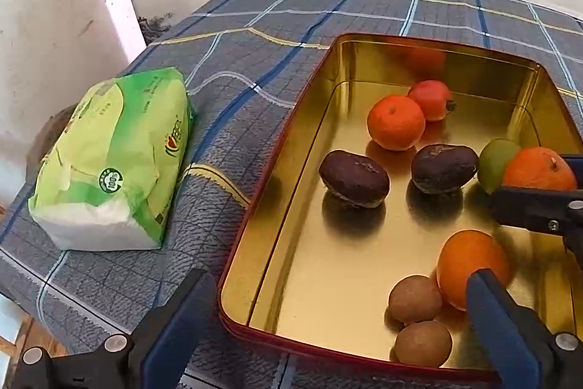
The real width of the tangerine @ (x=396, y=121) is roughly 3.8 cm.
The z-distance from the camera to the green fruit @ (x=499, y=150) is 18.6 cm.
